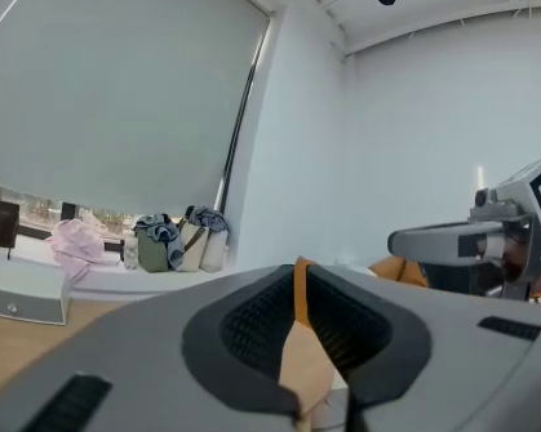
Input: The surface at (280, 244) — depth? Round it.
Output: 57 inches
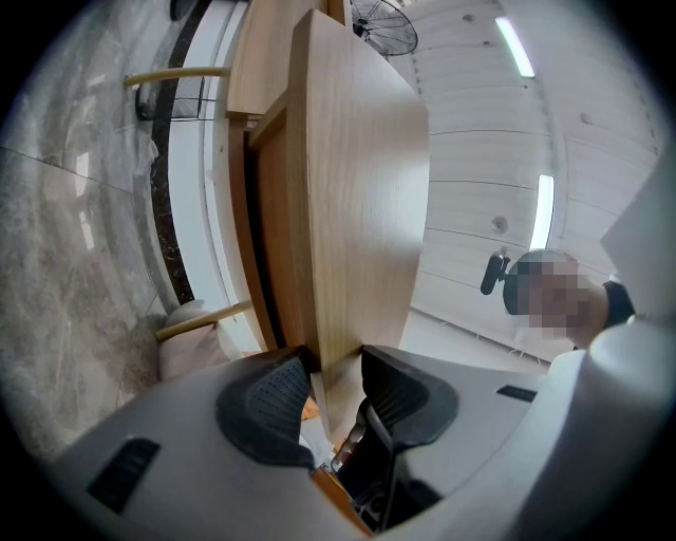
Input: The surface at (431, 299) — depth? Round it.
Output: 100 inches
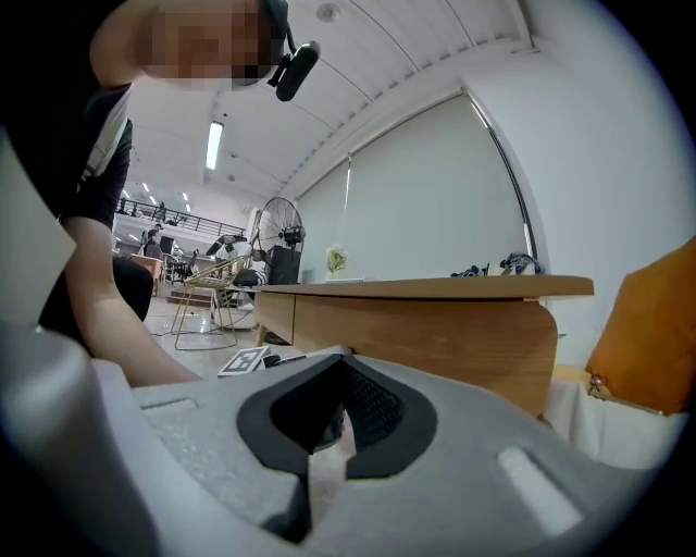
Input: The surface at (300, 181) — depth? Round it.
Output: 117 inches
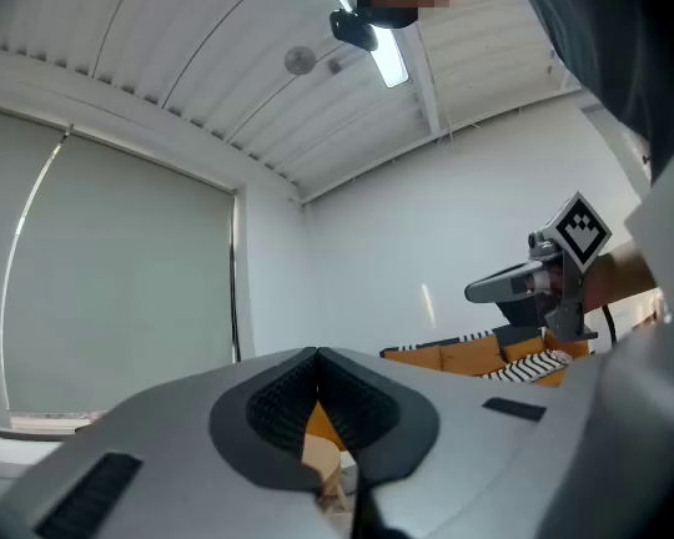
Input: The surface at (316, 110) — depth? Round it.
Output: 57 inches
